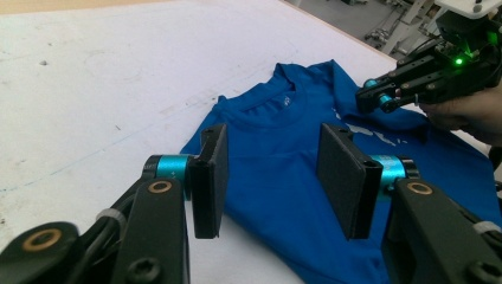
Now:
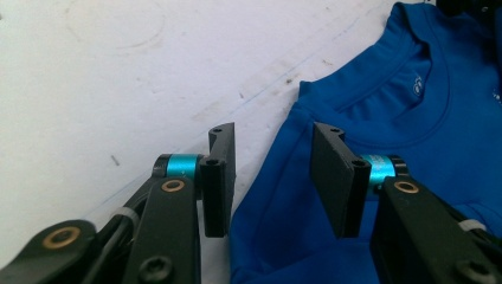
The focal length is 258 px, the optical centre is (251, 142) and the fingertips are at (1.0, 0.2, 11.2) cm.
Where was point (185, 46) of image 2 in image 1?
[154, 81]
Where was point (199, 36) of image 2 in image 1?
[162, 76]
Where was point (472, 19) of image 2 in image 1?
[322, 72]
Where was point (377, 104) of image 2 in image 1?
[263, 109]
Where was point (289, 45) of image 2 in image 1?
[214, 82]
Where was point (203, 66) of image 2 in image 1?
[164, 90]
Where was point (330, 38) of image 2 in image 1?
[239, 80]
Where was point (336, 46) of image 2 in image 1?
[242, 84]
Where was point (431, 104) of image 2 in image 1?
[294, 110]
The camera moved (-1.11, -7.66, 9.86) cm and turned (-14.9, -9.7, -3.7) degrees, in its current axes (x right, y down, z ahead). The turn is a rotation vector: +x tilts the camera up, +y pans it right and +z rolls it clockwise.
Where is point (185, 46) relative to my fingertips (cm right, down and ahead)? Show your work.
Same point in image 1: (154, 81)
Lens distortion: small
With the camera's turn undone = (154, 81) rotated by (14.9, 9.7, 3.7) degrees = (201, 3)
Disparity in y = 3 - 46 = -43 px
Pixels from centre = 3 - 142 = -139 px
Depth = (focal length · move down - pixels from centre · move ahead) / disparity = (258 · (-7.66) - (-139) · 9.86) / (-43) = (-1976.28 - (-1370.54)) / (-43) = -605.74 / (-43) = 14.1 cm
Right of the camera = (x - centre x) · depth / focal length = (185 - 251) · 14.1 / 258 = -3.6 cm
Down from the camera = (y - centre y) · depth / focal length = (46 - 142) · 14.1 / 258 = -5.2 cm
From the fingertips = (right, down, depth) - fingertips = (-3.6, -5.2, 14.1) - (1.0, 0.2, 11.2) = (-4.6, -5.4, 2.9) cm
Between the fingers? no
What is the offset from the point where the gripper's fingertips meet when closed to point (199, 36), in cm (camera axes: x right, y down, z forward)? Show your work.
Same point in image 1: (162, 76)
Lens distortion: small
With the camera's turn undone = (162, 76) rotated by (14.9, 9.7, 3.7) degrees = (209, -2)
Disparity in y = -2 - 36 = -38 px
Pixels from centre = -2 - 142 = -144 px
Depth = (focal length · move down - pixels from centre · move ahead) / disparity = (258 · (-7.66) - (-144) · 9.86) / (-38) = (-1976.28 - (-1419.84)) / (-38) = -556.44 / (-38) = 14.6 cm
Right of the camera = (x - centre x) · depth / focal length = (199 - 251) · 14.6 / 258 = -2.9 cm
Down from the camera = (y - centre y) · depth / focal length = (36 - 142) · 14.6 / 258 = -6.0 cm
From the fingertips = (right, down, depth) - fingertips = (-2.9, -6.0, 14.6) - (1.0, 0.2, 11.2) = (-3.9, -6.2, 3.4) cm
Between the fingers? no
